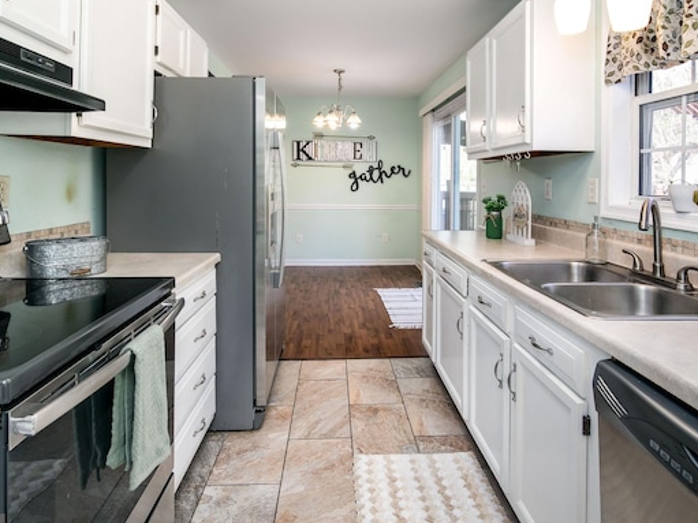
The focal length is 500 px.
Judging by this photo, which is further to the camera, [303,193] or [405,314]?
[303,193]

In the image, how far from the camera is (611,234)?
2181mm

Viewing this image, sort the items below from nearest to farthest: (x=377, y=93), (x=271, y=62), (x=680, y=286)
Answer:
(x=680, y=286), (x=271, y=62), (x=377, y=93)

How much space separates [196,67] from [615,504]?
2.88 metres

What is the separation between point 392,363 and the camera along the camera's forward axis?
3.35 metres

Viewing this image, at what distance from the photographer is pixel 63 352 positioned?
0.96 m

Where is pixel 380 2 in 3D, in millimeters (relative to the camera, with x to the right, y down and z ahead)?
(210, -1736, 3285)

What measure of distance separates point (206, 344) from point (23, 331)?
3.71ft

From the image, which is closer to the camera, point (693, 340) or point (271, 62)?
point (693, 340)

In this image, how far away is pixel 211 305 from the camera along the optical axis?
2237 millimetres

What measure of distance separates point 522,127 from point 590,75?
1.23 feet

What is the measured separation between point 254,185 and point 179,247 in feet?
1.51

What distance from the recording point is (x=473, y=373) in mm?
2118

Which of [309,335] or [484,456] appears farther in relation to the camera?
[309,335]

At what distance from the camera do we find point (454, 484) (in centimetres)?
198

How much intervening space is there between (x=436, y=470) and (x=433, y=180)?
4.82 m

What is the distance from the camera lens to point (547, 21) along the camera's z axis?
7.27 feet

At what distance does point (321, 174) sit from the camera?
7.15 metres

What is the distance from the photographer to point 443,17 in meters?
3.59

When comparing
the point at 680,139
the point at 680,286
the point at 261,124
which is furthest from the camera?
the point at 261,124

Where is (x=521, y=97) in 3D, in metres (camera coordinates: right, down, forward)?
(0.81, -0.77, 2.32)

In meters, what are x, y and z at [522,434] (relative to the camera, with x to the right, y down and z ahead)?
(0.55, 0.55, 1.58)

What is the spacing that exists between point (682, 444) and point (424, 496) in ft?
4.17
